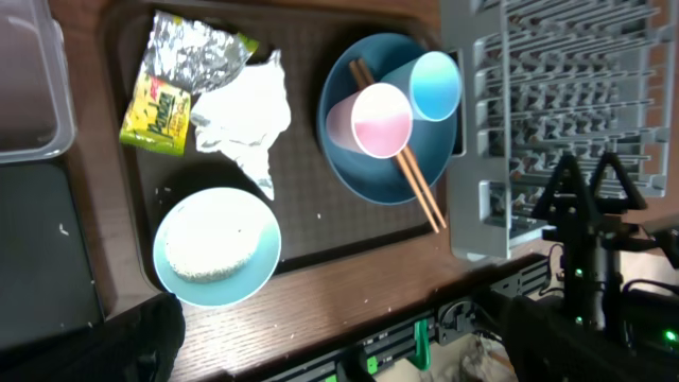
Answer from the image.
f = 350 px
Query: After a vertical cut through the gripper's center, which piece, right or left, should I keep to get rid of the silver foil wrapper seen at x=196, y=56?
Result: right
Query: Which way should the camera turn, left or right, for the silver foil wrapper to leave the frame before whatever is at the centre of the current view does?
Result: right
